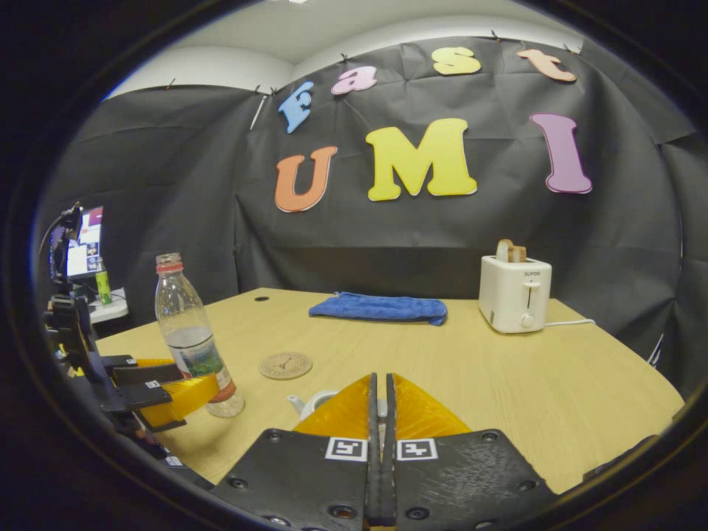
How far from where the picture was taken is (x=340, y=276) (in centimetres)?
84.1

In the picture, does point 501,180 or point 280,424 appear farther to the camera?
point 501,180

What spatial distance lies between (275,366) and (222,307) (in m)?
0.499

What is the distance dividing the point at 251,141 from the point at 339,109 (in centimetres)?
67.9

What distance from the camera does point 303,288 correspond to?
3.095 ft

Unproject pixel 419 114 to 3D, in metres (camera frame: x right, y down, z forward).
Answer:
(0.205, -0.613, 0.650)

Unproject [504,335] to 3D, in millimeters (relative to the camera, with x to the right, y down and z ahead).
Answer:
(306, 164, 393)

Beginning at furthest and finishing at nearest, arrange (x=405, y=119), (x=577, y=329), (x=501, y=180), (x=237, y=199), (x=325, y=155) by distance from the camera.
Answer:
(x=237, y=199)
(x=325, y=155)
(x=405, y=119)
(x=501, y=180)
(x=577, y=329)

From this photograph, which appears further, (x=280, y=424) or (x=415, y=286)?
(x=415, y=286)

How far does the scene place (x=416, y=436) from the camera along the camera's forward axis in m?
0.067

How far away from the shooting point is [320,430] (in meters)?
0.075

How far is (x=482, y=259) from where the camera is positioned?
0.557 metres

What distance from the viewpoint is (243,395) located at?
0.844ft

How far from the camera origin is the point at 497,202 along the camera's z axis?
547mm

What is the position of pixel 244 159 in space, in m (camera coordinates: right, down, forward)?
(-0.702, -0.735, 1.207)

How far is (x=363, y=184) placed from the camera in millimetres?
785

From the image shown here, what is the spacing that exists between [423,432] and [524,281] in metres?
0.420

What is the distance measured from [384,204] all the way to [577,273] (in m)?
0.662

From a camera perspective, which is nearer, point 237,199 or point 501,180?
point 501,180

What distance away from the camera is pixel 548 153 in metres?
0.414

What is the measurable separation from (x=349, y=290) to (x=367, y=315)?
0.272m

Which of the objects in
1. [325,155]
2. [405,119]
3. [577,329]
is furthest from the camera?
[325,155]

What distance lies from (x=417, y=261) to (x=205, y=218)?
1.106m
